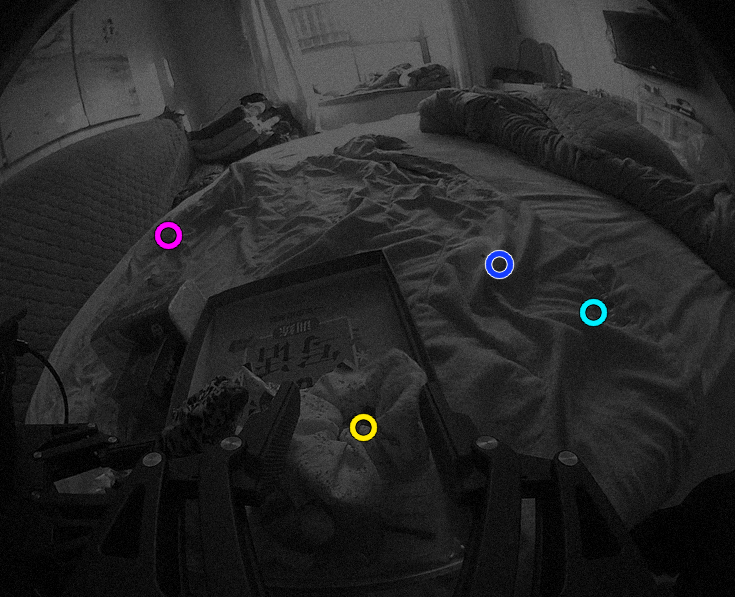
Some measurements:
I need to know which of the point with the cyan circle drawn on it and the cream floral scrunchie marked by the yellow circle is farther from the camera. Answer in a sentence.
In terms of distance to the camera, between the point with the cyan circle drawn on it and the cream floral scrunchie marked by the yellow circle the larger belongs to the point with the cyan circle drawn on it.
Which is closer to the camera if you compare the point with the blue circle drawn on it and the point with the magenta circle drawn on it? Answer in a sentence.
Comparing how far the point with the blue circle drawn on it and the point with the magenta circle drawn on it are from the camera, the nearer is the point with the blue circle drawn on it.
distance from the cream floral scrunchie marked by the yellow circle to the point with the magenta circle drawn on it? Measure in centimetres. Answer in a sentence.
The Euclidean distance from the cream floral scrunchie marked by the yellow circle to the point with the magenta circle drawn on it measures 76.8 cm.
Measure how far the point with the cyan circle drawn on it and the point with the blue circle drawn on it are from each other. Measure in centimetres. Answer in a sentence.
The real-world distance between the point with the cyan circle drawn on it and the point with the blue circle drawn on it is approximately 11.9 cm.
